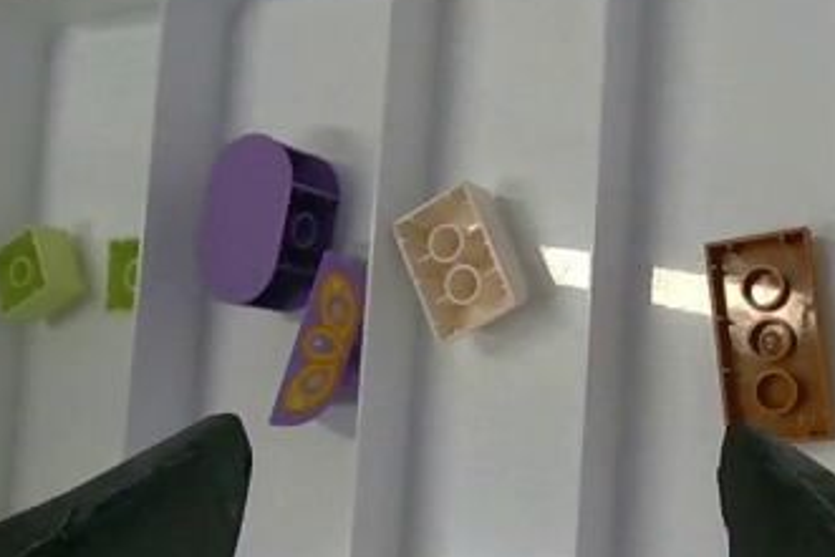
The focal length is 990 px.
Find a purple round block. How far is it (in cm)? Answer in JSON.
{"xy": [273, 192], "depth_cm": 35.6}
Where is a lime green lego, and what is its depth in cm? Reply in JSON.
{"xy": [36, 281], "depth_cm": 42.5}
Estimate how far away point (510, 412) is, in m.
0.34
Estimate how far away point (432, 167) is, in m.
0.36
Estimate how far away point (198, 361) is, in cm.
40.0
